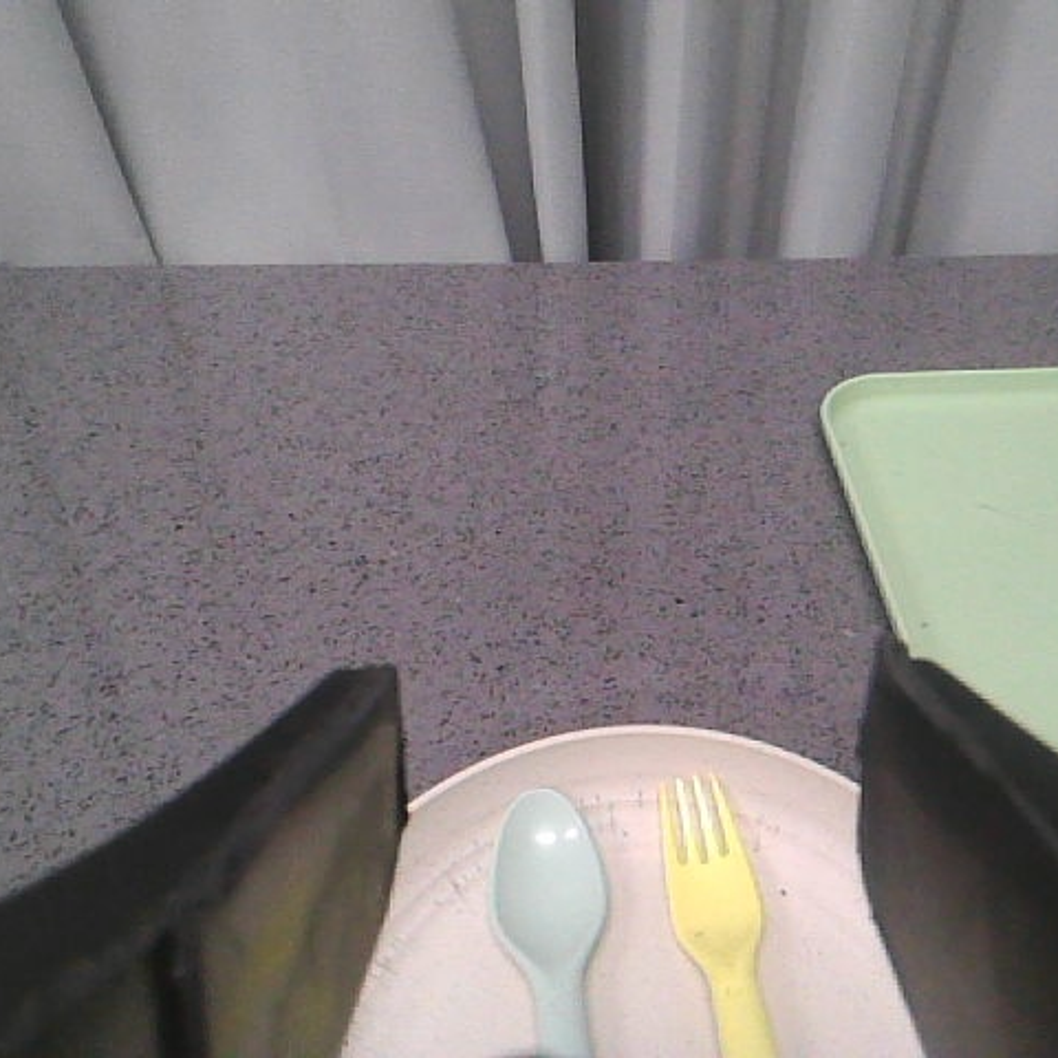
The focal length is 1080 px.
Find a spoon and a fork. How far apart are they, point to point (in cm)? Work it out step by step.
Spoon: pixel (547, 876), depth ≈ 31.2 cm
Fork: pixel (715, 893), depth ≈ 31.1 cm
Difference across the image ≈ 4.8 cm
Depth difference = 31.2 - 31.1 = 0.1 cm
Straight-line distance = sqrt(difference across the image^2 + depth difference^2) = sqrt(4.8^2 + 0.1^2) = 4.8 cm
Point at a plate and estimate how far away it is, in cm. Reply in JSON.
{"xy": [444, 992], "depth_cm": 29.4}
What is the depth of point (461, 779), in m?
0.32
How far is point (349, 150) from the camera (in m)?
0.57
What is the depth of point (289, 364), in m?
0.53
